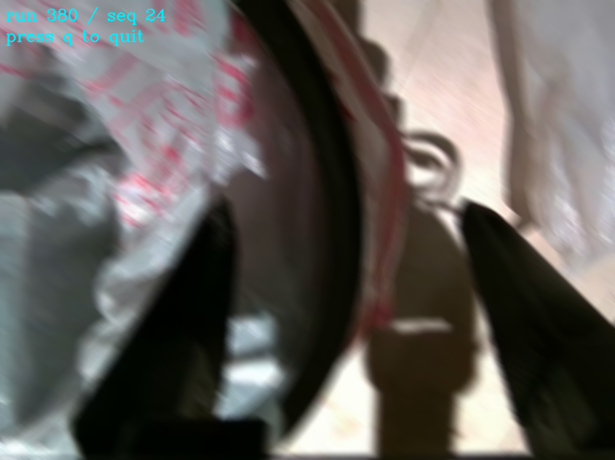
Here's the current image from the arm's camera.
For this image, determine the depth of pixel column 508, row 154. 39.9 cm.
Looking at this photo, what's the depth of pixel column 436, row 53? 37.9 cm.
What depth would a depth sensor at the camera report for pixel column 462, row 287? 43.7 cm.
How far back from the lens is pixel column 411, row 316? 44.9 cm.
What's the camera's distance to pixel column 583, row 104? 27.4 cm.
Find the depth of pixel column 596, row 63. 26.6 cm.
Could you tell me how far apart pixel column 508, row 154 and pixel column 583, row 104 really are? 12.6 cm.
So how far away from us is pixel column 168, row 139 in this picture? 25.2 cm.
